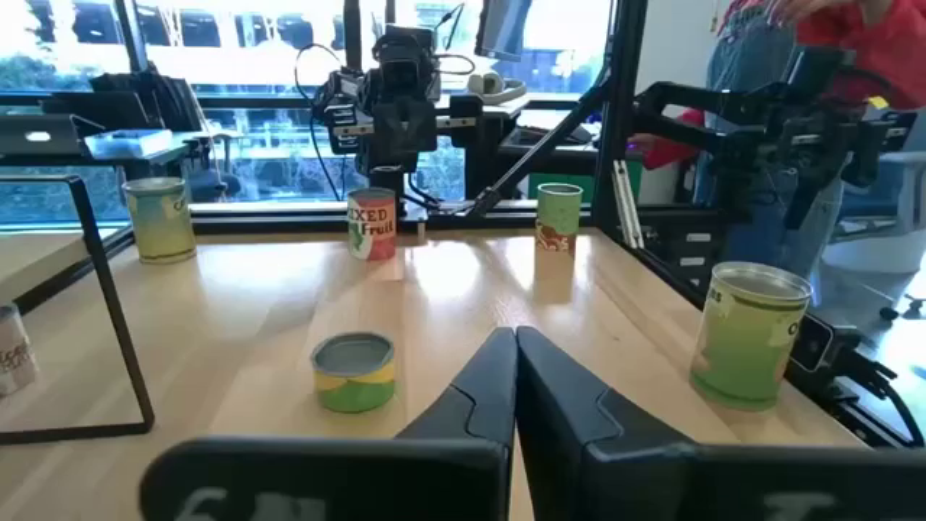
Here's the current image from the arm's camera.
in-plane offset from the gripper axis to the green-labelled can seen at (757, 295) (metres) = 0.20 right, 0.08 down
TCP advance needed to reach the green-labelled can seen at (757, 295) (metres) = 0.21
